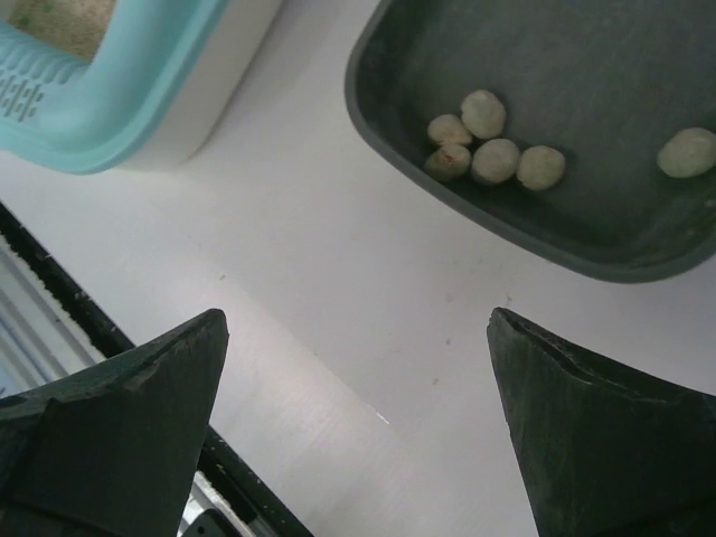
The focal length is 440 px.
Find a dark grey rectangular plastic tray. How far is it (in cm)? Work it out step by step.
Pixel: (582, 56)
Edges: (366, 141), (666, 141)
Size in the image = 666 - 366 = 300 px
Real size ~ 20.6 cm
Distance from the camera = focal length * real size / size in the image = 440 * 20.6 / 300 = 30.2 cm
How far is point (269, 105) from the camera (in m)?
0.381
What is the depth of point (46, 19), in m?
0.447
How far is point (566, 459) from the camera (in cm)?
9.4
